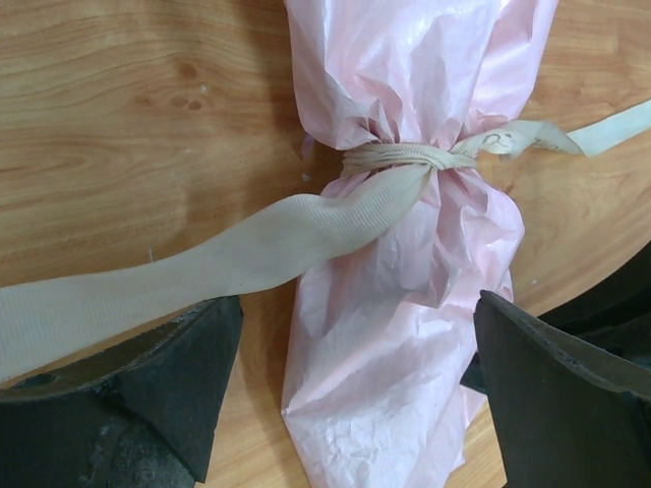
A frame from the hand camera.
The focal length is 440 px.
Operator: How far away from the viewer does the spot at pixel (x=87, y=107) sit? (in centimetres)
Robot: From the lens, the spot at pixel (x=87, y=107) is about 13.9 cm away.
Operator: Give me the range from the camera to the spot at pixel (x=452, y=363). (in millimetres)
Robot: In this image, the depth of the spot at pixel (x=452, y=363) is roughly 189 mm.
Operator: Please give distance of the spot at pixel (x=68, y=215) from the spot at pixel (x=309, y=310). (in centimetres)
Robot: The spot at pixel (x=68, y=215) and the spot at pixel (x=309, y=310) sit about 8.3 cm from each other.
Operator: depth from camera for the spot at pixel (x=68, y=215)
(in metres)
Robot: Relative to the camera, the spot at pixel (x=68, y=215) sits at a depth of 0.140 m.
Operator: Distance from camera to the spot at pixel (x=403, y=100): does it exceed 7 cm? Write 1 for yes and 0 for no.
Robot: 1
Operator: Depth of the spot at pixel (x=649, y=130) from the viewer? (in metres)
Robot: The spot at pixel (x=649, y=130) is at a depth of 0.380 m.
